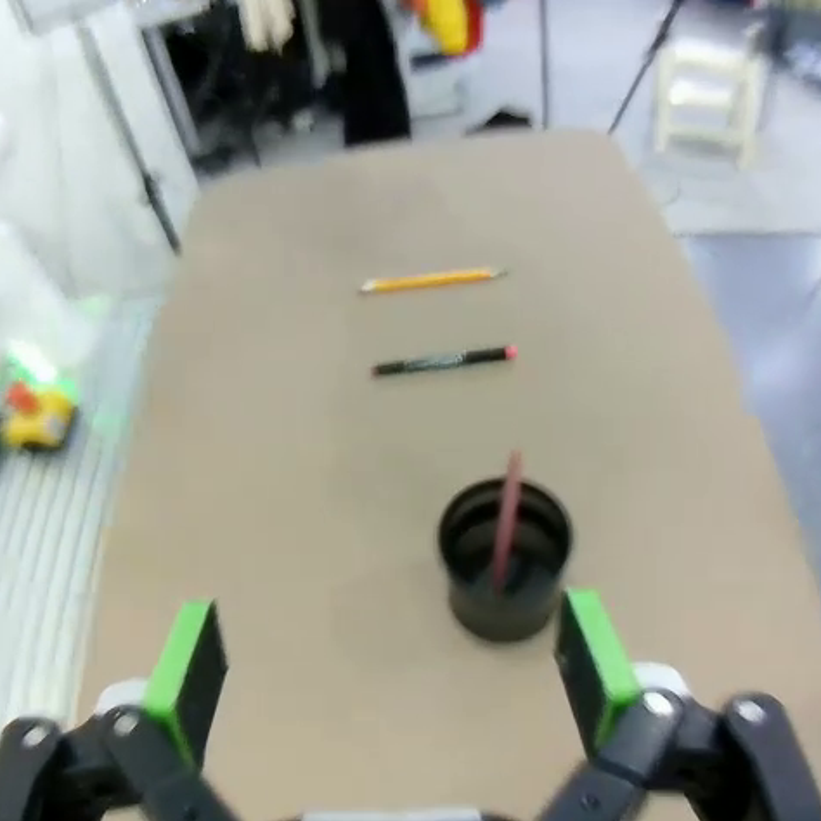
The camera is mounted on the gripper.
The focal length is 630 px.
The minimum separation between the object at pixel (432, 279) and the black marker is 4.2in.
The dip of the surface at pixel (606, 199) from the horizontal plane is 0°.
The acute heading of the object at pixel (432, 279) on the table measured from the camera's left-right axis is 1°.
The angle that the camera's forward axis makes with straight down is 38°.
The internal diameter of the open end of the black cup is 3.0in.
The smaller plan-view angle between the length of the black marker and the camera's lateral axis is 3°.
